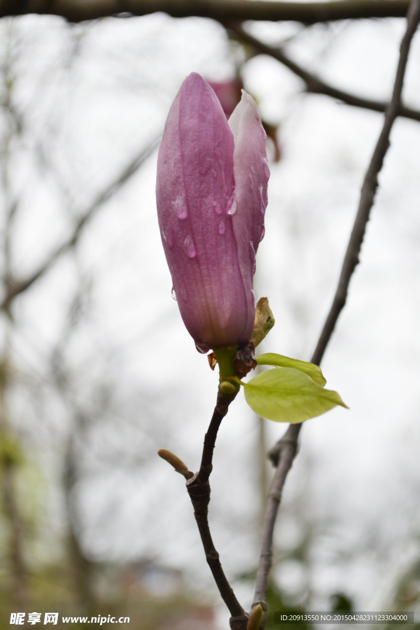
Camera distance of the purple-pink flower @ (213, 210)? Answer in centimeters. Roughly is fine. 21
Camera distance of the pair of green leaves? Answer in centimeters. Roughly is fine. 21
Camera distance of the surface at (216, 284)? Answer in centimeters. Roughly is fine. 21
Camera distance of the surface at (165, 216)? Answer in centimeters. Roughly is fine. 21
Camera distance of the surface at (196, 184)? Answer in centimeters. Roughly is fine. 21
Camera distance of the surface at (223, 256)? Answer in centimeters. Roughly is fine. 21
what's the real distance the pair of green leaves @ (289, 390) to the purple-pink flower @ (213, 210)
Answer in centimeters. Roughly is fine. 6
Estimate, in the real 3D scene, the distance from the surface at (165, 216) to the surface at (223, 256). Answer in centimeters. Roughly is fine. 2
